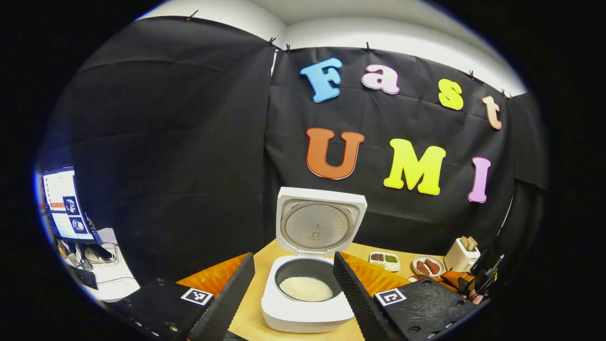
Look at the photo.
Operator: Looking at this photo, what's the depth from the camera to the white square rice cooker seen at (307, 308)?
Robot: 23 centimetres
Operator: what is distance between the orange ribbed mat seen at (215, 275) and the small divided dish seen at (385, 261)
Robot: 73 centimetres
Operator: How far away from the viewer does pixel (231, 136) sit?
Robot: 81 centimetres
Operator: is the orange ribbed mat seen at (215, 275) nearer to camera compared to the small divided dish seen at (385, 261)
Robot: Yep
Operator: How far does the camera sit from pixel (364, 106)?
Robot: 82 centimetres
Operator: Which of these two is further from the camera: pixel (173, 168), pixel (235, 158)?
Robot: Pixel (235, 158)
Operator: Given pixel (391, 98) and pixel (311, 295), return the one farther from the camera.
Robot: Pixel (391, 98)
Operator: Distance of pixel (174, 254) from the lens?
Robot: 58 centimetres
